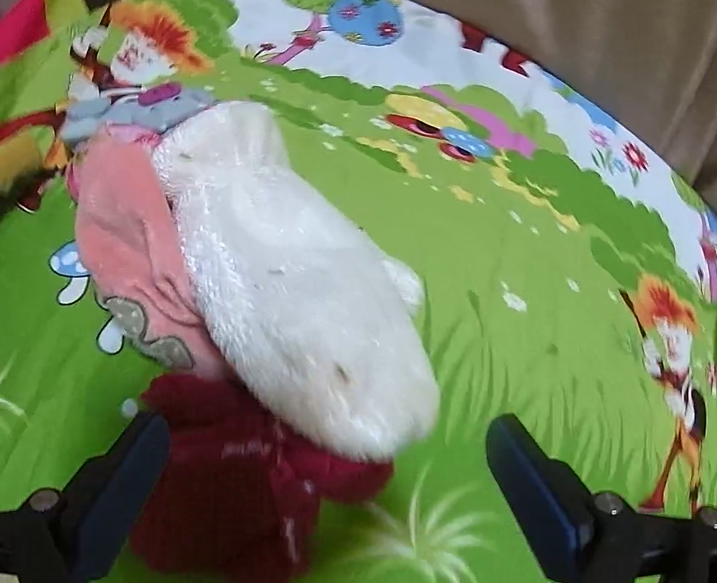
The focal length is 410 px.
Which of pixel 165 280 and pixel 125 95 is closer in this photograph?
pixel 165 280

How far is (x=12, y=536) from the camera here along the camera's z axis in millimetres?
46

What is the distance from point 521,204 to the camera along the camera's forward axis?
1.175 ft

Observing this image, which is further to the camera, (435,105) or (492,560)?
(435,105)

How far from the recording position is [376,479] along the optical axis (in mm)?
178

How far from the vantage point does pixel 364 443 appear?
0.142 m

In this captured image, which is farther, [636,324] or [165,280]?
[636,324]

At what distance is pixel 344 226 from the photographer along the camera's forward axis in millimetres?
215

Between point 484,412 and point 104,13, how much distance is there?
46.0 centimetres

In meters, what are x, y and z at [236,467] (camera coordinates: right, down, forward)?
(-0.048, 0.070, 0.149)

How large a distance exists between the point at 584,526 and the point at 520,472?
0.086ft

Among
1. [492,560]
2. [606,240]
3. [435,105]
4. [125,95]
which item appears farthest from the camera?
[435,105]

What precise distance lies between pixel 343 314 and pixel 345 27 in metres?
0.450

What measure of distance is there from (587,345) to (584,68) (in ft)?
1.172

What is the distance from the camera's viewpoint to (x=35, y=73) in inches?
9.06

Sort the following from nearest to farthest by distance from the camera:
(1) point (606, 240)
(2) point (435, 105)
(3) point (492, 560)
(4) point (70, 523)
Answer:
1. (4) point (70, 523)
2. (3) point (492, 560)
3. (1) point (606, 240)
4. (2) point (435, 105)

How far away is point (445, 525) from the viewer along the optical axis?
0.192 meters

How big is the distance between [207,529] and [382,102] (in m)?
0.396

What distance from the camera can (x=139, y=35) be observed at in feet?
1.009

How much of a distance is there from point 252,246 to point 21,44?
29.4 cm

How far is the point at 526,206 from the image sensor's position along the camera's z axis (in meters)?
0.360

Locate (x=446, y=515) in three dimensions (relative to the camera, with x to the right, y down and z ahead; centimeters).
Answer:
(4.9, 11.9, 19.5)

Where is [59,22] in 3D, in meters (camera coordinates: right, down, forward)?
(-0.258, -0.242, 0.234)
